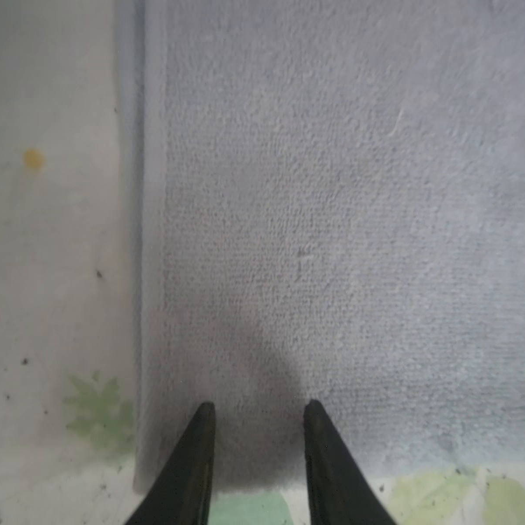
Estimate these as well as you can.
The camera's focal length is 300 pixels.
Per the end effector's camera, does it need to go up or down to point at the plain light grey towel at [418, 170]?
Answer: up
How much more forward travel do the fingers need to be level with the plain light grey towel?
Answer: 4.2 cm
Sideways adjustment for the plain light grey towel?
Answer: 5.6 cm right
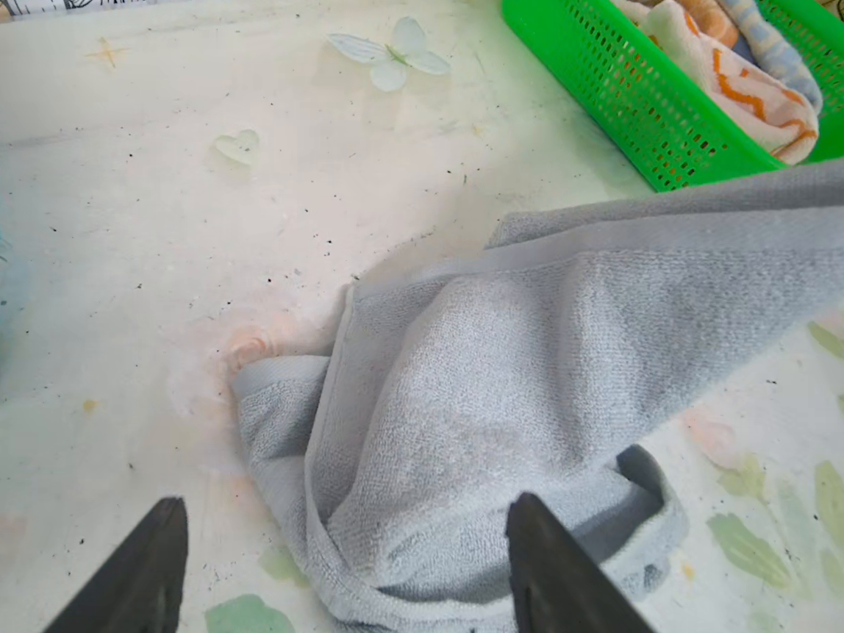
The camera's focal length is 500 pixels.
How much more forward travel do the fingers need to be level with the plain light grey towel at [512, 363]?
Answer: 12.7 cm
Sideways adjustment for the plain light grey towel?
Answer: 8.0 cm right
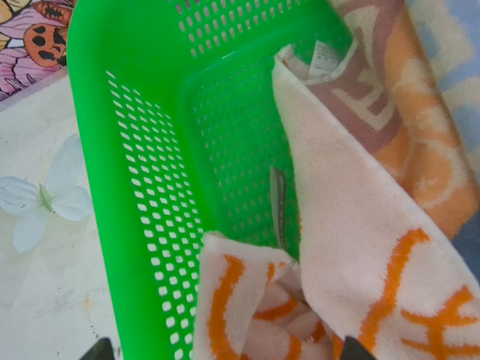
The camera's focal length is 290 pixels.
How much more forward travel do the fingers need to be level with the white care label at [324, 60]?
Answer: 16.9 cm
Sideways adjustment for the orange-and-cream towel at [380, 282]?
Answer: 7.6 cm right
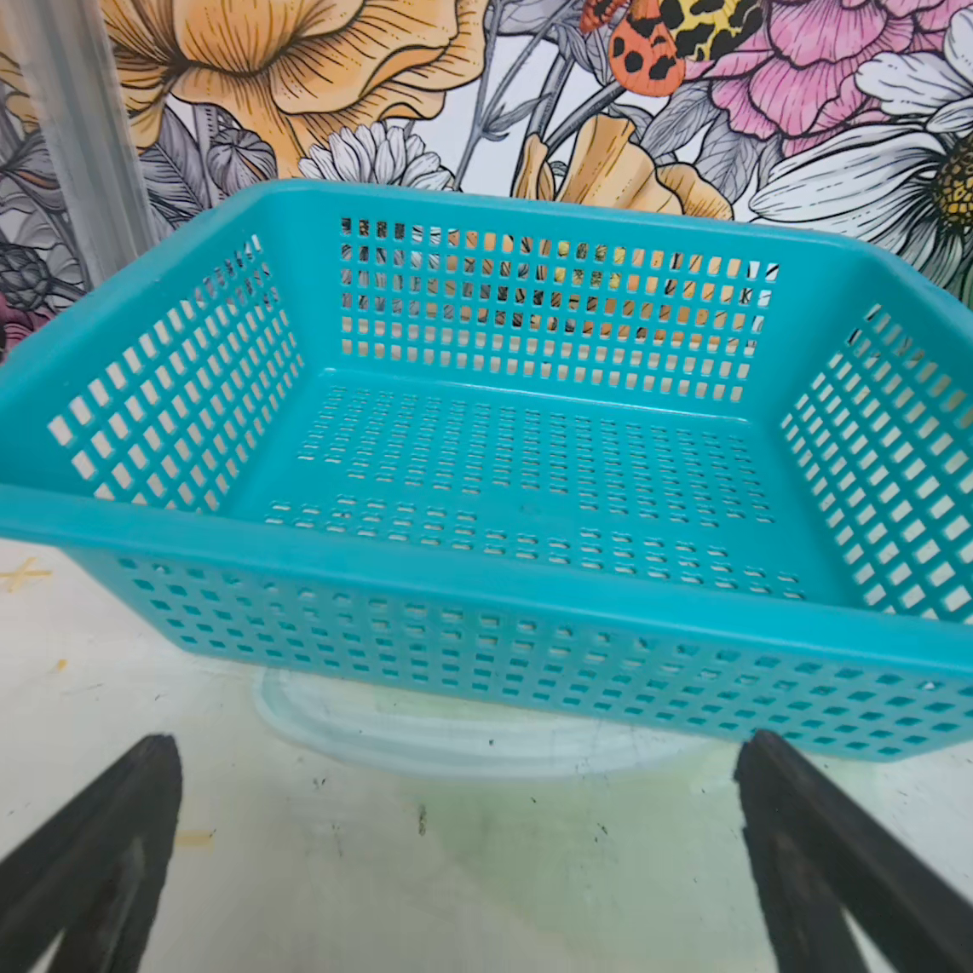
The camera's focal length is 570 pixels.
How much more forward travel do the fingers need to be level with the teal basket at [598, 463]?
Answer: 22.2 cm
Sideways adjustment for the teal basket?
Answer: 8.0 cm right
